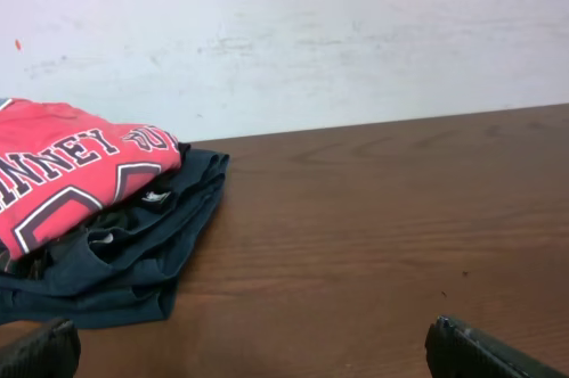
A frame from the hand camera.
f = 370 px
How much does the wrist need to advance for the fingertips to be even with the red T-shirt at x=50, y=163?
20.9 cm.
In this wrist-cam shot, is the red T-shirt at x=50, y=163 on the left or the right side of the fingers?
Left.
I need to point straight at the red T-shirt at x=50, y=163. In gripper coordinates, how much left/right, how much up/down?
16.4 cm left; 2.8 cm down.
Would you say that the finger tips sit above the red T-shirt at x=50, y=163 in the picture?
No.
